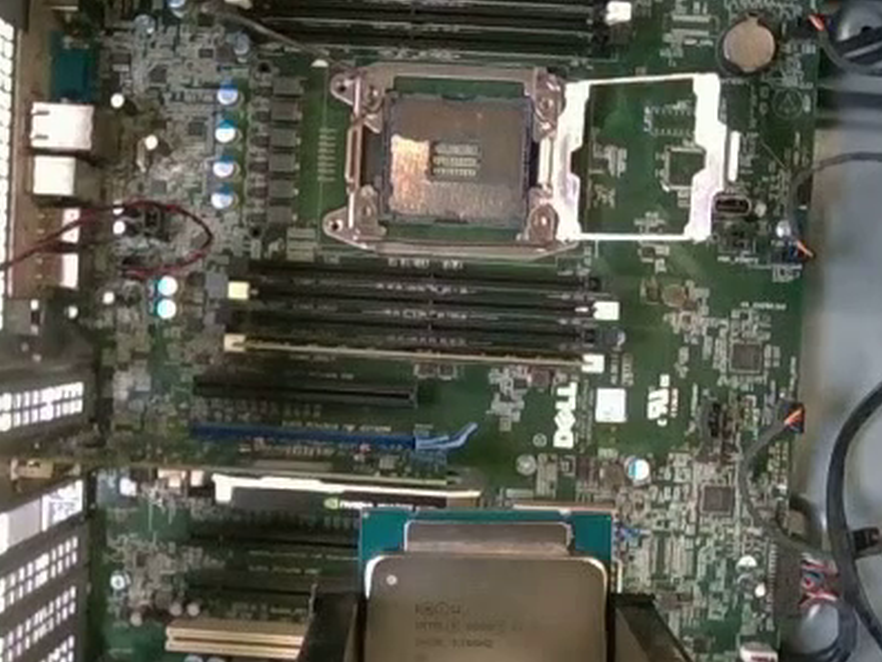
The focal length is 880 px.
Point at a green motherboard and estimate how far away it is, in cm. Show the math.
Pixel: (487, 269)
Edges: (97, 311), (799, 320)
Span in pixels = sqrt((799 - 97)**2 + (320 - 311)**2) = 702 px
Physical span ~ 28.7 cm
Depth = focal length * physical span / span in pixels = 880 * 28.7 / 702 = 36.0 cm
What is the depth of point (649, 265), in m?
0.355
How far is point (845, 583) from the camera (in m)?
0.340
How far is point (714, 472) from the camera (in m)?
0.359
